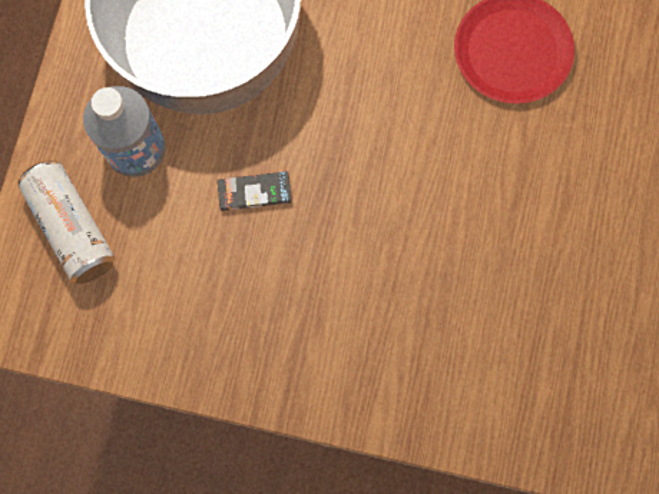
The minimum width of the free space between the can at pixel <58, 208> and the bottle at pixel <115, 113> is 4.4 centimeters.
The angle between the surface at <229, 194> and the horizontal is 0 degrees.
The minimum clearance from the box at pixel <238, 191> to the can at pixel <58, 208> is 12.6 centimeters.
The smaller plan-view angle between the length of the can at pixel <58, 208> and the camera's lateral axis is 59 degrees.
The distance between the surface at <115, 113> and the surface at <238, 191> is 17.5 centimeters.
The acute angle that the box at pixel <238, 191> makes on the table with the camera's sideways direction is 7 degrees.
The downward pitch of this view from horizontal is 76 degrees.
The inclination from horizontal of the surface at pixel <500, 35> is 0 degrees.
